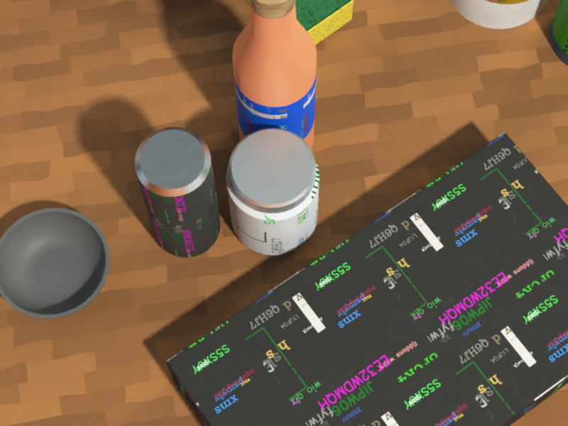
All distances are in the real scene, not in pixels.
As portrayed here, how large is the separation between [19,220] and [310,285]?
232 mm

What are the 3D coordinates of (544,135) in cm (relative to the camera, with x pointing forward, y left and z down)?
(104.1, -21.1, -6.2)

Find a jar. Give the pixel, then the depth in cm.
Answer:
(272,191), 91.6 cm

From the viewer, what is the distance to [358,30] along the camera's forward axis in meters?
1.077

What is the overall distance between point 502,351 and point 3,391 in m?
0.371

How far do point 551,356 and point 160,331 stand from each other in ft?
0.959

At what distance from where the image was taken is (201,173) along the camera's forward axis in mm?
885

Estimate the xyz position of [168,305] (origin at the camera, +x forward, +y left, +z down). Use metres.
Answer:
(0.991, 0.089, 0.071)

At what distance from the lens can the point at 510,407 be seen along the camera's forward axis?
2.979ft

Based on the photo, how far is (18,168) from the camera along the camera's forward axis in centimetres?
103.3

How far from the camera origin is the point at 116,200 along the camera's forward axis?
1023 millimetres

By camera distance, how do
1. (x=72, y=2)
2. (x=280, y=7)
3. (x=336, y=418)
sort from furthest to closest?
(x=72, y=2) → (x=336, y=418) → (x=280, y=7)

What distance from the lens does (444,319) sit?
36.67 inches

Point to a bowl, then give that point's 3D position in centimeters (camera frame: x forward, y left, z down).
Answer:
(52,263), at (99.9, 17.9, 3.9)

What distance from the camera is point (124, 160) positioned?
3.397 ft

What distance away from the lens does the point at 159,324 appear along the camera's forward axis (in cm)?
98.5

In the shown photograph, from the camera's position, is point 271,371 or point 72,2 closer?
point 271,371

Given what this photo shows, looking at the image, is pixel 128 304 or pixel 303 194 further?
pixel 128 304

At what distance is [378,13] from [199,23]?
15.1cm
